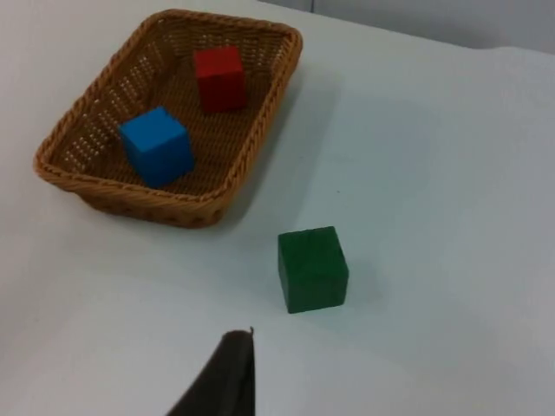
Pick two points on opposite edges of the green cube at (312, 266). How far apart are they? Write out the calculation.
True size ≈ 6.5 cm
Edges: (306, 230), (319, 307)
Size in pixels = √((319 - 306)² + (307 - 230)²) = 78 px
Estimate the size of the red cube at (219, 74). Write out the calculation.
True size ≈ 6.7 cm
Edges: (216, 48), (225, 110)
Size in pixels = √((225 - 216)² + (110 - 48)²) = 63 px
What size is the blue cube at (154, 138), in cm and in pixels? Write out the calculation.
True size ≈ 7.0 cm
Edges: (142, 114), (174, 179)
Size in pixels = √((174 - 142)² + (179 - 114)²) = 72 px
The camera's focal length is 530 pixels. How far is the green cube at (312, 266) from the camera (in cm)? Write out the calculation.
Distance = focal length × true size / size in pixels = 530 × 6.5 / 78 = 44.2 cm
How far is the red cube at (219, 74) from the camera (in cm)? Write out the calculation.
Distance = focal length × true size / size in pixels = 530 × 6.7 / 63 = 56.4 cm
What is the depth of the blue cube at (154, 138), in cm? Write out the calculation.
Distance = focal length × true size / size in pixels = 530 × 7.0 / 72 = 51.5 cm
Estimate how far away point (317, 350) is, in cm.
42.5
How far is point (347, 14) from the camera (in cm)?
77.4
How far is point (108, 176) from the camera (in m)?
0.542
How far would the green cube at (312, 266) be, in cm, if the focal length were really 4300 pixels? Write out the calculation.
Distance = focal length × true size / size in pixels = 4300 × 6.5 / 78 = 358.3 cm
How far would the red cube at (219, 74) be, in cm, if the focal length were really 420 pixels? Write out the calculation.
Distance = focal length × true size / size in pixels = 420 × 6.7 / 63 = 44.7 cm
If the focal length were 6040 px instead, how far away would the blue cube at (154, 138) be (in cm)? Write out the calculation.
Distance = focal length × true size / size in pixels = 6040 × 7.0 / 72 = 587.2 cm
